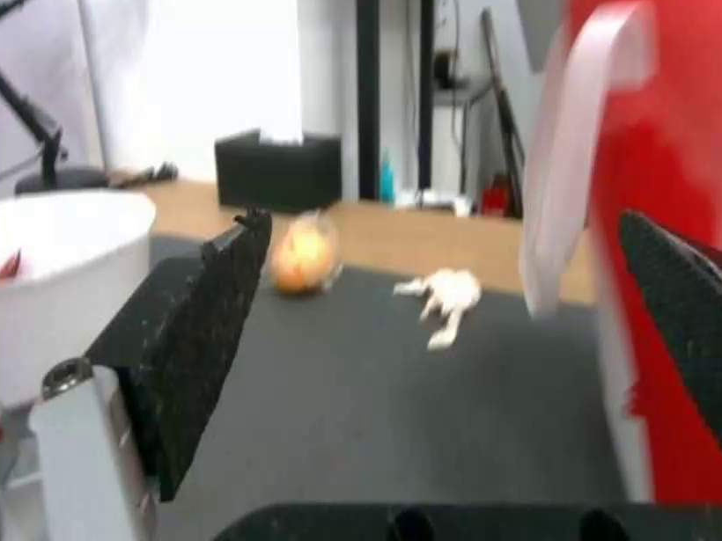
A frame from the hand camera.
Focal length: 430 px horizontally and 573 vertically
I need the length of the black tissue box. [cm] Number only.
22.6

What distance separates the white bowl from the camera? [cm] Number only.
51.0

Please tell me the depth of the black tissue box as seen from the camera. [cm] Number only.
76.2

